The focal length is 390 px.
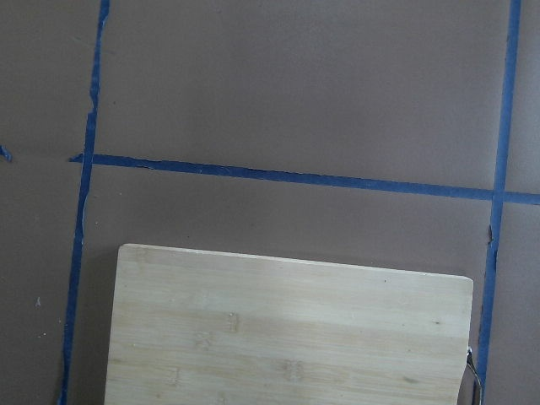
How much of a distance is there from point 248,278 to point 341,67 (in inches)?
8.83

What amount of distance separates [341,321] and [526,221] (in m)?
0.203

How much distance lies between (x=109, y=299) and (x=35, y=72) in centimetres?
24.2

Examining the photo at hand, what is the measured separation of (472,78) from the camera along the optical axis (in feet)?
1.243

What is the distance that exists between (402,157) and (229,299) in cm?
21.5

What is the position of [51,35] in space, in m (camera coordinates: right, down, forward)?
(-0.224, -0.169, 0.395)

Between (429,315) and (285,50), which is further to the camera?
(285,50)

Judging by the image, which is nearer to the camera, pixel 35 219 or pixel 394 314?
pixel 394 314

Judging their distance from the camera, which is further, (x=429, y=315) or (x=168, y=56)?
(x=168, y=56)

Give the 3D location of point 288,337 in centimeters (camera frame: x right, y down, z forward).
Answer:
(1.7, 12.7, 36.5)

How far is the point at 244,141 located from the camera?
386 millimetres

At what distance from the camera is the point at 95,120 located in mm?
392

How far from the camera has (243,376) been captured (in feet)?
1.200

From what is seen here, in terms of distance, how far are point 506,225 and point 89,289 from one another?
1.357ft

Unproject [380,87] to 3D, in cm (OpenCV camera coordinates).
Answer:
(10.8, -11.2, 38.2)

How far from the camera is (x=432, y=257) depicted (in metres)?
0.377

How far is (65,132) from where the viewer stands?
1.289 feet

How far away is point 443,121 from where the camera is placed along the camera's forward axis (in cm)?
37.9

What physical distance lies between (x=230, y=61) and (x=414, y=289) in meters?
0.283

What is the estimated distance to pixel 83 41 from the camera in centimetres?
39.4

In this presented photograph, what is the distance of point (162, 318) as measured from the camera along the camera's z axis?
1.212 feet
